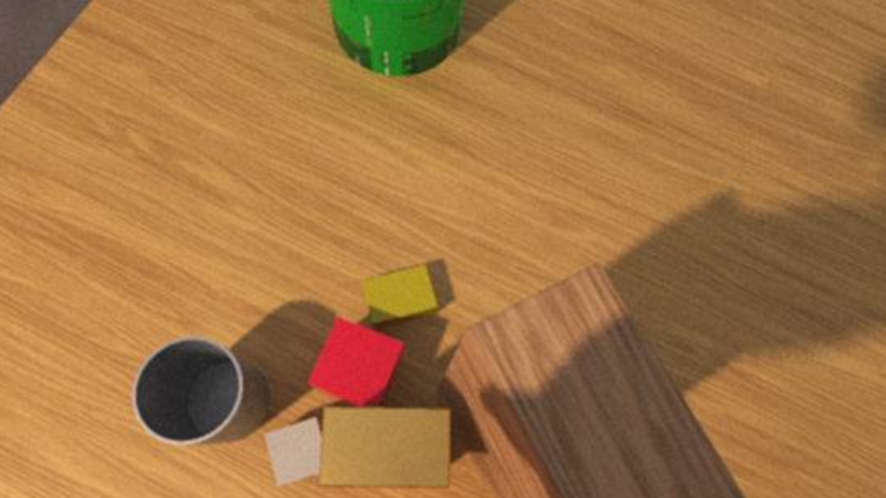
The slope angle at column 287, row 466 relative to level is 0 deg.
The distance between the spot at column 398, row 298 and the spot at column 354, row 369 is 6.3 cm.
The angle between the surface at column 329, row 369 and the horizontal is 0 deg.
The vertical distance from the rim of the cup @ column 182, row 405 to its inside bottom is 6.9 cm.
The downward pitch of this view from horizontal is 69 deg.
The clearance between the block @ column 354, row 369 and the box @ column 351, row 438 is 0.4 cm.
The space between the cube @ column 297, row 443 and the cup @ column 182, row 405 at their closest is 1.2 cm.
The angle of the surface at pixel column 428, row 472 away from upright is 90 deg.
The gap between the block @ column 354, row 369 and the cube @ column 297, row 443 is 1.7 cm.
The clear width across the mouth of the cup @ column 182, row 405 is 5.5 cm.
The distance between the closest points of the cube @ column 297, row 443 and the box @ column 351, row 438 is 0.8 cm.
